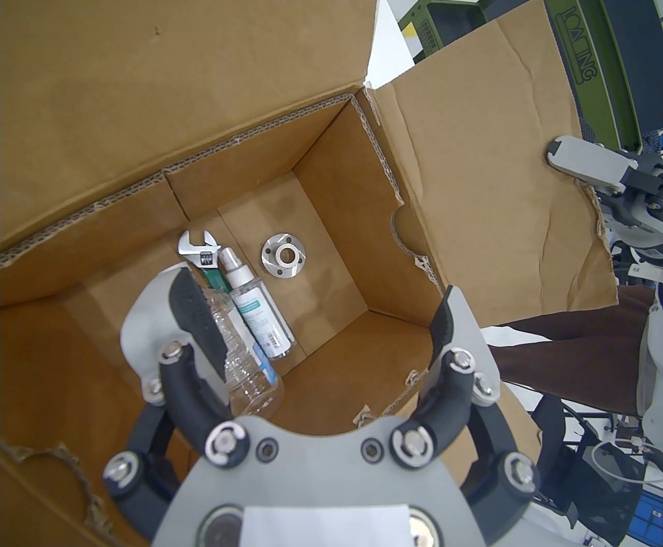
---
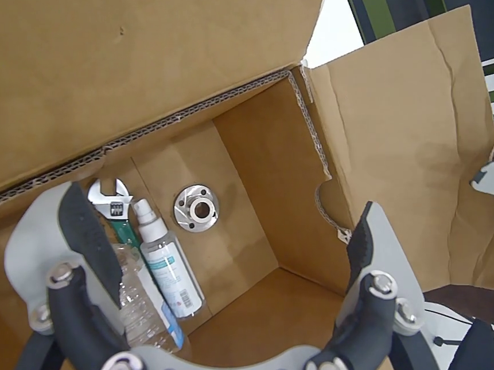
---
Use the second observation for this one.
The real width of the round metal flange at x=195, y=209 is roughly 5.5 centimetres.
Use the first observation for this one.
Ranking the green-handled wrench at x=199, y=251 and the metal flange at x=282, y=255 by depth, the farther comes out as the metal flange.
